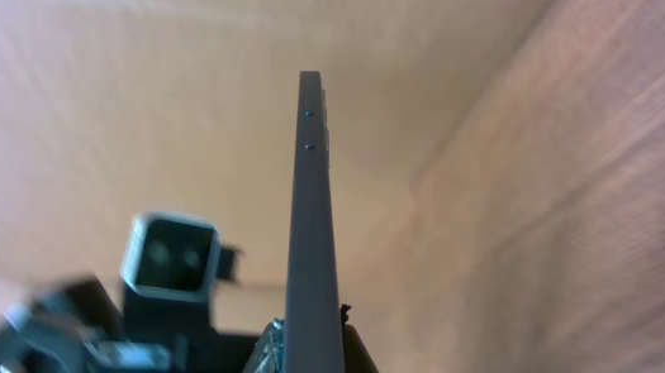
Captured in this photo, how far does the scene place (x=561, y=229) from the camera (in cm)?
35.8

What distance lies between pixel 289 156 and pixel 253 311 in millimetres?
522

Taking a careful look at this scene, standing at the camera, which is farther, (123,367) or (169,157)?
(169,157)

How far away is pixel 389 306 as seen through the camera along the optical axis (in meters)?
0.672

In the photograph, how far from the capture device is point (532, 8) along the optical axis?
394 mm

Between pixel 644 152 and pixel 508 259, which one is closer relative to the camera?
pixel 644 152

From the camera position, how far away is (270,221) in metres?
0.678

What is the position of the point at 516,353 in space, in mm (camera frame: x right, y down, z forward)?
(179, 163, 399)

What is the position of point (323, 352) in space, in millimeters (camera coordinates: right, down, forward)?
(-1, 27, 67)

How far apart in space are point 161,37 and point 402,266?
1.498 feet

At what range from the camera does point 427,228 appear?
570mm

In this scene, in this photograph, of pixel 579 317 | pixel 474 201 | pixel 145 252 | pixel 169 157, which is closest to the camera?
pixel 145 252

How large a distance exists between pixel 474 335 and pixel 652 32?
330 millimetres

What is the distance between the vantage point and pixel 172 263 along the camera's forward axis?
21.8 cm

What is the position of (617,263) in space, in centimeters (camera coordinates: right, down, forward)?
(21.3, 5.8, 30.8)

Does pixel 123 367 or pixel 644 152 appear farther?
pixel 644 152

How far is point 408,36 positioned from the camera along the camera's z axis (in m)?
0.406

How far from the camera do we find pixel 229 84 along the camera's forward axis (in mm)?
431

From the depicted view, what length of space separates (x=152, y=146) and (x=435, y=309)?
0.416 m

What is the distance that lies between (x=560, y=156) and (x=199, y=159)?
0.407 meters

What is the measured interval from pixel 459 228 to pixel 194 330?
0.368 m

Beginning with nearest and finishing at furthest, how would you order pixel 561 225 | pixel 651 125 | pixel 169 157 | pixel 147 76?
pixel 651 125 → pixel 561 225 → pixel 147 76 → pixel 169 157

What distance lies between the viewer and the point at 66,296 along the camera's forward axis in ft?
0.819
